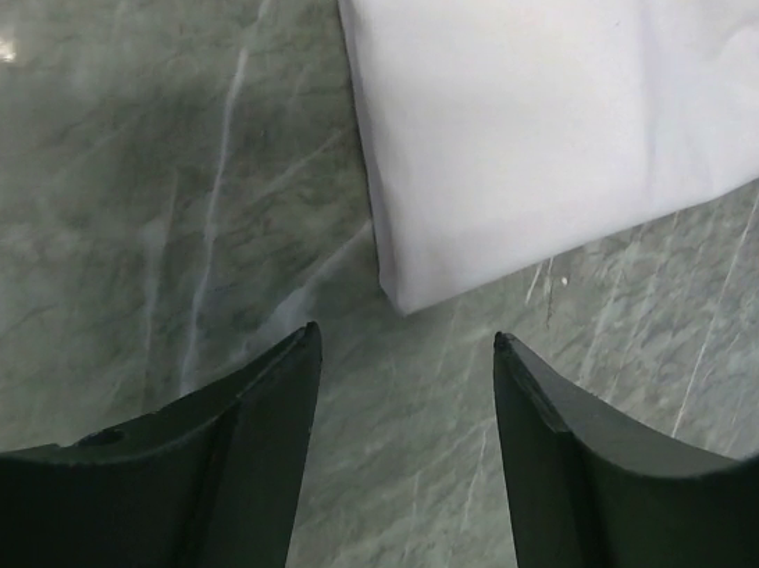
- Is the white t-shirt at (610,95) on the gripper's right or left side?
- right
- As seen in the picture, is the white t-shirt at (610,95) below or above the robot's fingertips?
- above
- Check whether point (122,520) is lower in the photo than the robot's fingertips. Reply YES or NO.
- YES
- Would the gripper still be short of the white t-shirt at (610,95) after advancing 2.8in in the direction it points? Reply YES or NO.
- YES
